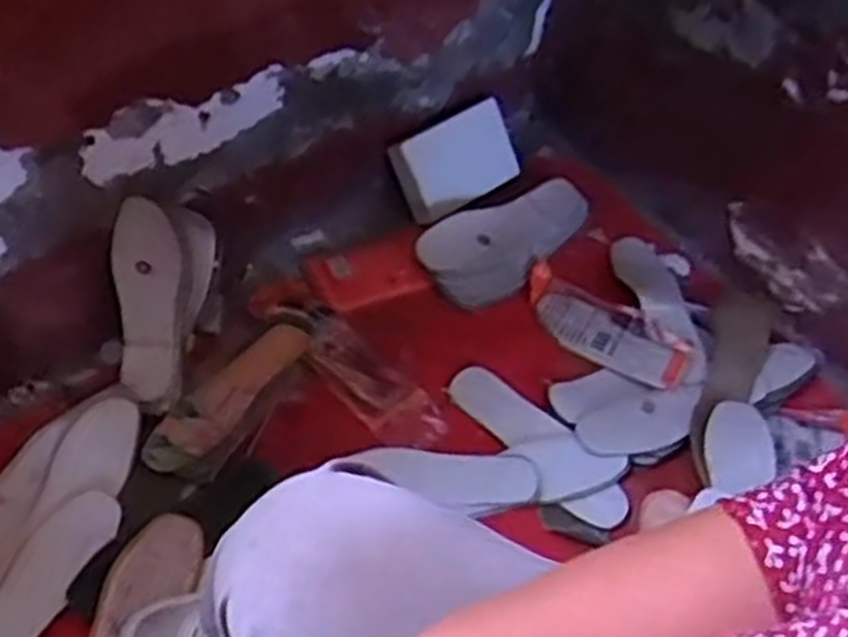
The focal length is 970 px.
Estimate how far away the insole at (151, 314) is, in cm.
99.7
